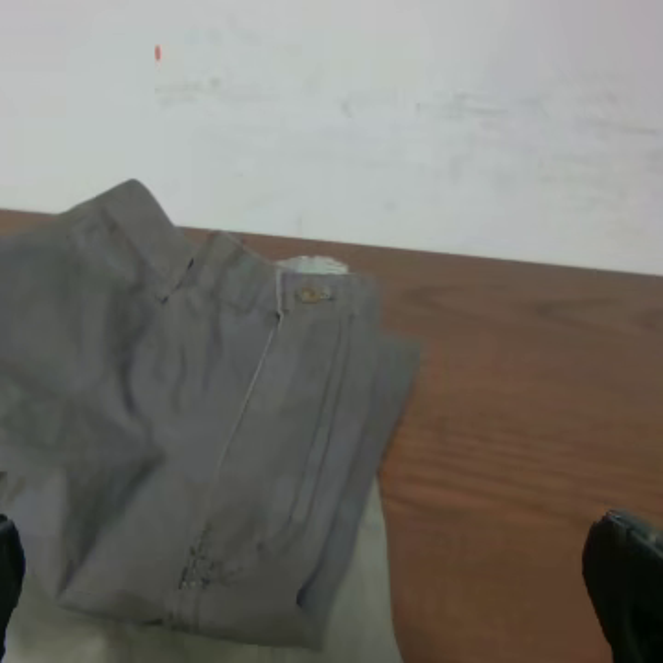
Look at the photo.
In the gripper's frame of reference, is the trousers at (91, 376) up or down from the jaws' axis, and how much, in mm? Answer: 87 mm down
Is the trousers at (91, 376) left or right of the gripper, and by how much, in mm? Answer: 114 mm left
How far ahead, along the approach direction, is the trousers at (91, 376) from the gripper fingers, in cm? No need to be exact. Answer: 20 cm
